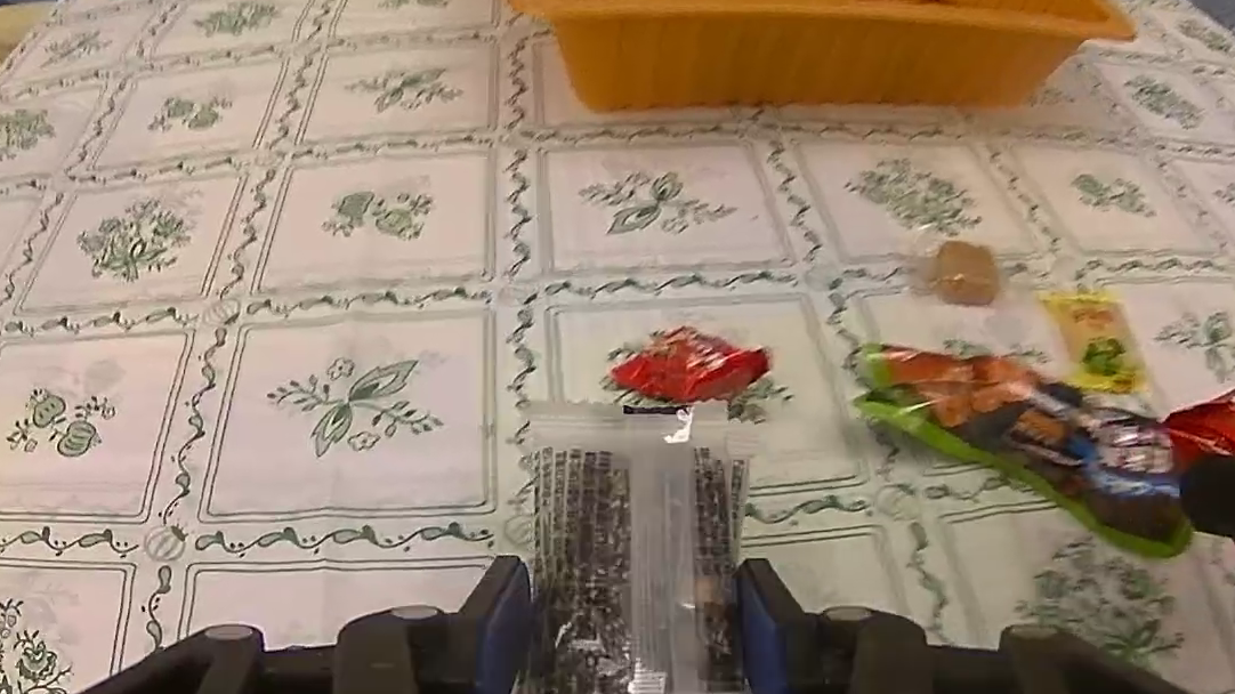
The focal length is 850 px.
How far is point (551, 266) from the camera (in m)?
0.280
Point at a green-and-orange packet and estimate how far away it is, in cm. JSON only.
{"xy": [1002, 425], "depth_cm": 22.0}
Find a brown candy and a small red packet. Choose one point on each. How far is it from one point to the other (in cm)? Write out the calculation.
Brown candy: pixel (962, 271), depth ≈ 27.5 cm
Small red packet: pixel (688, 368), depth ≈ 23.3 cm
Difference across the image ≈ 10.2 cm
Depth difference = 27.5 - 23.3 = 4.2 cm
Total distance = √(difference across the image² + depth difference²) = √(10.2² + 4.2²) = 11.0 cm
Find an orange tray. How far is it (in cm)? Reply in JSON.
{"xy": [808, 59], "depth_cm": 31.9}
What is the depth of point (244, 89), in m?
0.349
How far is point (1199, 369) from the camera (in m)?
0.262
